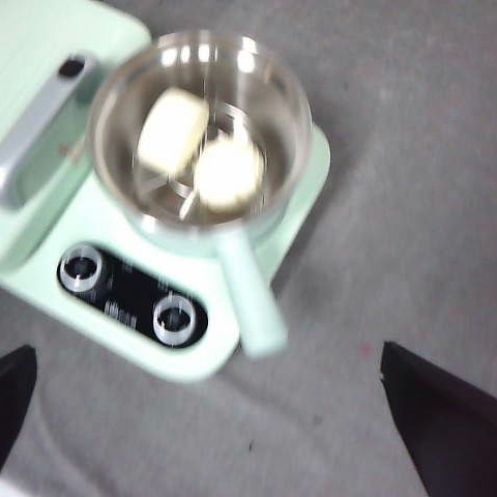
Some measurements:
Query: In a selfie-style mirrored version of this photo, is the grey cloth @ x=410, y=254 on the right side?
Result: no
Query: Suppose a robot drags the grey cloth @ x=410, y=254 a little to the right. Relative to the image, is that away from the centre or toward the centre?
Result: away from the centre
